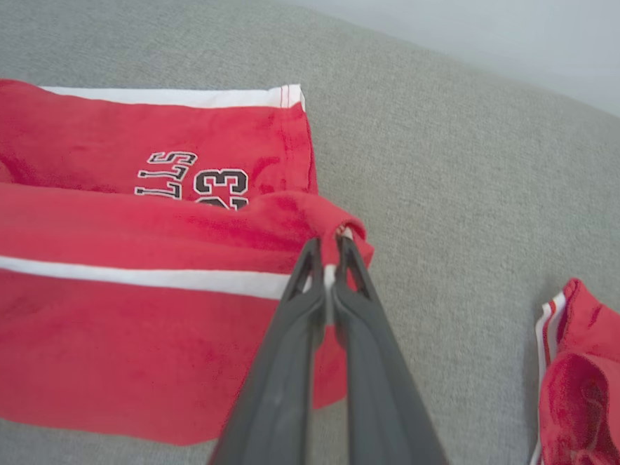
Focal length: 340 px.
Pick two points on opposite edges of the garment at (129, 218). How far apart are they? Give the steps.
Actual size ~ 21.2 cm
Edges: (124, 433), (133, 90)
Size in the image = sqrt((133 - 124)**2 + (433 - 90)**2) = 343 px
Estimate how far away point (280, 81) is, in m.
0.262
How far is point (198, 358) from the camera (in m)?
0.169
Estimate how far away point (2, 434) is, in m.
0.164
